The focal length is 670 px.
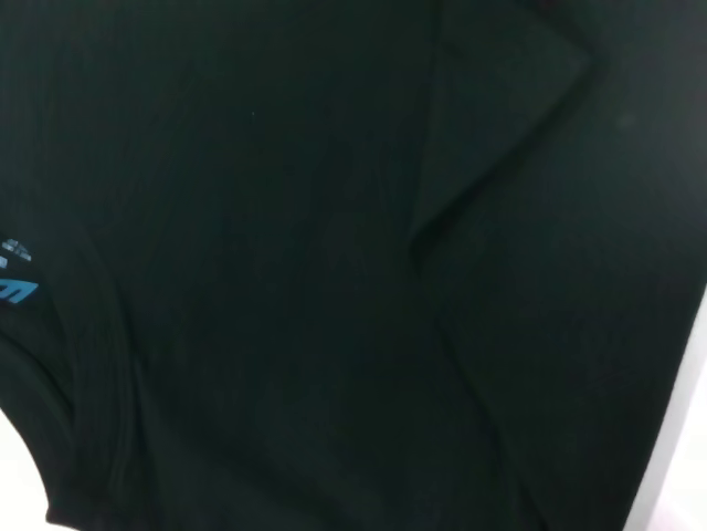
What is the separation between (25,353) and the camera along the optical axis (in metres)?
0.283

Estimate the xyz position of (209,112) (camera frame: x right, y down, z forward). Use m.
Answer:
(-0.059, -0.060, 0.260)

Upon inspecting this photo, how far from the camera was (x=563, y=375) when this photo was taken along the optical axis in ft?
0.656

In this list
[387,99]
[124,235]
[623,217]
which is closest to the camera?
[623,217]

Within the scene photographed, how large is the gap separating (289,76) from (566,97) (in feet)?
0.327

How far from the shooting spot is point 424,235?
8.70 inches

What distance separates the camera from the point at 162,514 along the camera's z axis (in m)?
0.249

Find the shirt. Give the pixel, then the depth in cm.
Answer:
(277, 278), 24.1 cm

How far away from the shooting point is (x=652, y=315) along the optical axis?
0.192 m

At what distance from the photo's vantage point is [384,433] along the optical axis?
0.219 metres

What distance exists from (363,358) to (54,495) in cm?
14.3

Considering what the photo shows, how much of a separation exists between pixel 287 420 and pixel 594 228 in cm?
12.0

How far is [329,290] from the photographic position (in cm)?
23.2

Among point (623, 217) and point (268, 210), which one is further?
point (268, 210)

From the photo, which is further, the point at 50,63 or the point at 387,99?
the point at 50,63

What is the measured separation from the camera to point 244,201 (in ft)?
0.819

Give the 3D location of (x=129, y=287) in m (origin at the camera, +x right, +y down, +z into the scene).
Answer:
(-0.091, 0.008, 0.266)
